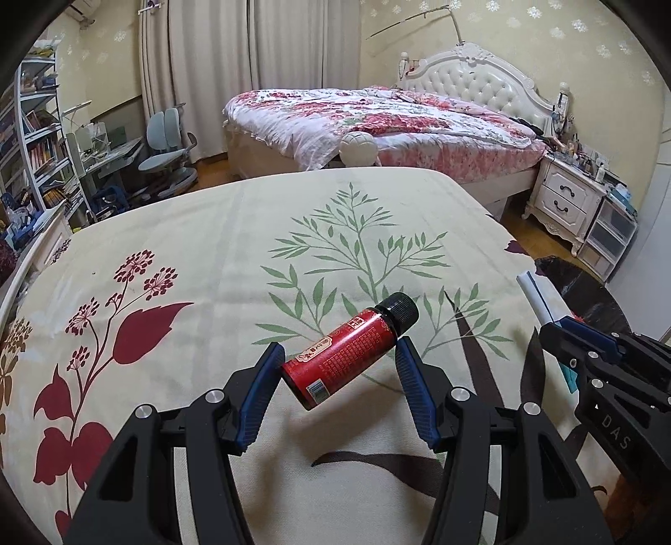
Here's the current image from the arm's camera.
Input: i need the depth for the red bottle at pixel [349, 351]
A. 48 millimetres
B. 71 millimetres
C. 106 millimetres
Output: C
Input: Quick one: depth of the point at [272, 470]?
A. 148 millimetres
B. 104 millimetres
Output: B
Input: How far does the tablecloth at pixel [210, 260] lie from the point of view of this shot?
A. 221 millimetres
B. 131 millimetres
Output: A
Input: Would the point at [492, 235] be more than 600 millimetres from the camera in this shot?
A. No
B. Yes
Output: A
